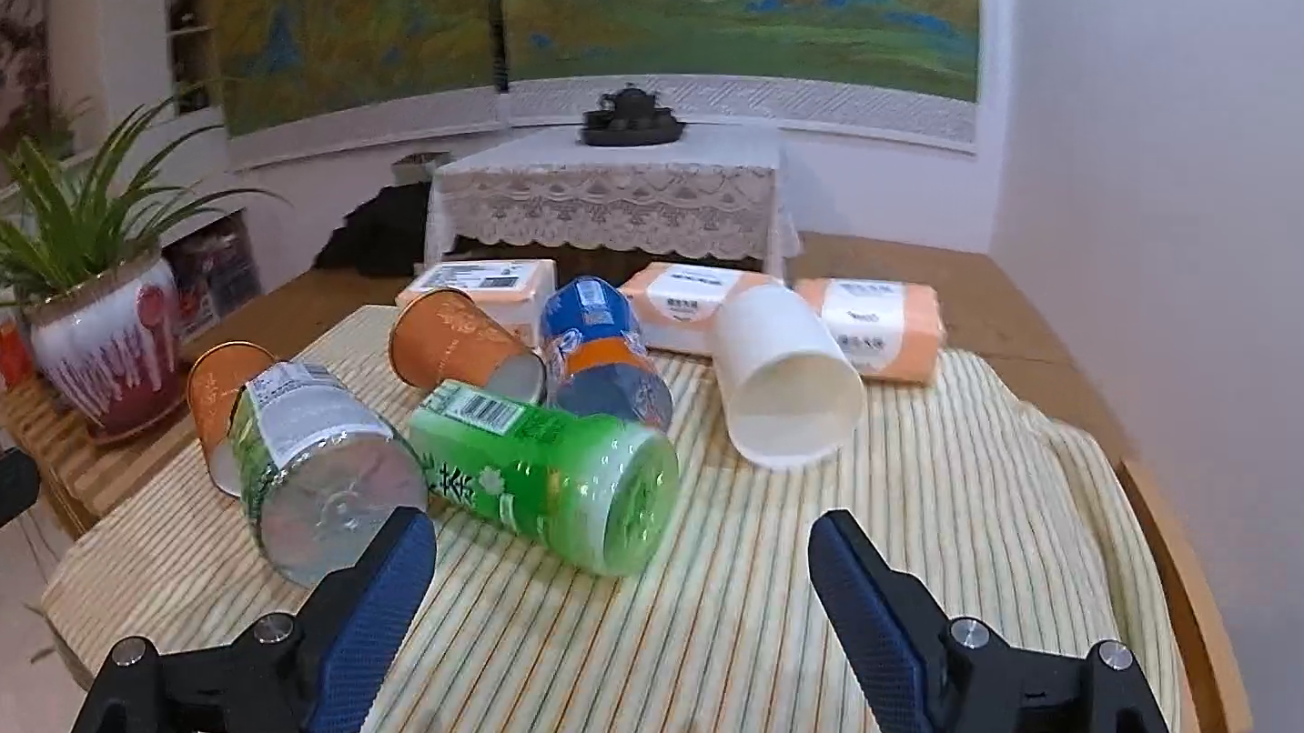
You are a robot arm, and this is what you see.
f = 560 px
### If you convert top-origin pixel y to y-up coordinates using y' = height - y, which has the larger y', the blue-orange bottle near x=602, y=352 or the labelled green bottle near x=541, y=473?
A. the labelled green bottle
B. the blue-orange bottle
B. the blue-orange bottle

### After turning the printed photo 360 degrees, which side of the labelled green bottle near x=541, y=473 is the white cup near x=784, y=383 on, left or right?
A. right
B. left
A. right

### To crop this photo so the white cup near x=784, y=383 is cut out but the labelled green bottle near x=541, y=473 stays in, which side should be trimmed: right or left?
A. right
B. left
A. right

